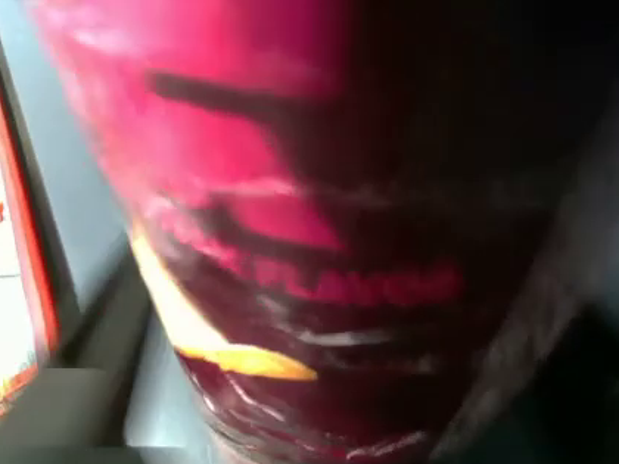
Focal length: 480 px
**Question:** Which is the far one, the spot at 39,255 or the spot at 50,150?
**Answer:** spot at 50,150

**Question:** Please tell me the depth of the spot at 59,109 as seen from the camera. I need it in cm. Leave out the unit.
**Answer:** 23.9

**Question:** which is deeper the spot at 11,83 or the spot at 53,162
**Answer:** spot at 11,83

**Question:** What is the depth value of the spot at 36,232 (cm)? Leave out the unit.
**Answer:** 19.3

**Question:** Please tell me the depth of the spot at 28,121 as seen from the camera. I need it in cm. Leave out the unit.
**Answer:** 23.4

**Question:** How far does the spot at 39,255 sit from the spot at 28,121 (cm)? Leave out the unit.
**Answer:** 8.8

